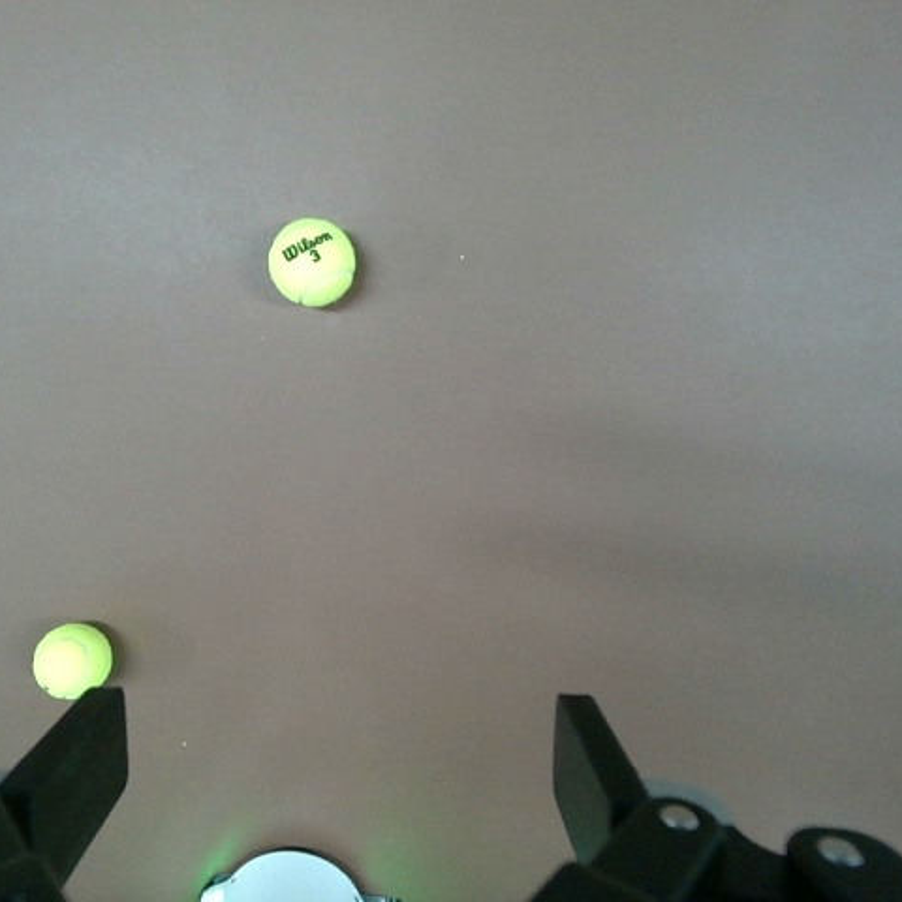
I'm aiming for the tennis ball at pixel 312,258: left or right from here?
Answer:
Left.
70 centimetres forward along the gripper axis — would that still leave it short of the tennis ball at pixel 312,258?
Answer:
Nope.
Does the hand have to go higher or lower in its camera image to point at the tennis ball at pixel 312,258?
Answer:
Up.
